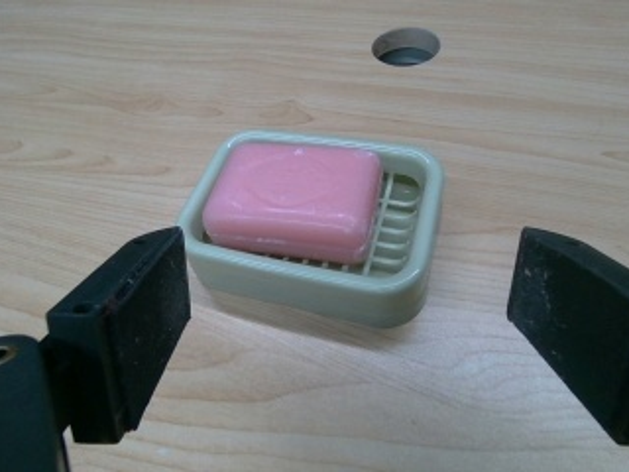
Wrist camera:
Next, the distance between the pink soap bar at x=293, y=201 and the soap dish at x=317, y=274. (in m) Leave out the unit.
0.034
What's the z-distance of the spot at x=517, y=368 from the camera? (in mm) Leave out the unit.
179
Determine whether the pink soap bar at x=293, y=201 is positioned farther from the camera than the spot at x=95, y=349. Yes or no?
Yes
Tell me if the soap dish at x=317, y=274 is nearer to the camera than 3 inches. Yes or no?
No
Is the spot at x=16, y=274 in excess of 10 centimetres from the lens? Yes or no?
Yes
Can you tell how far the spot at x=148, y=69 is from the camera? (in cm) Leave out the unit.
35.1
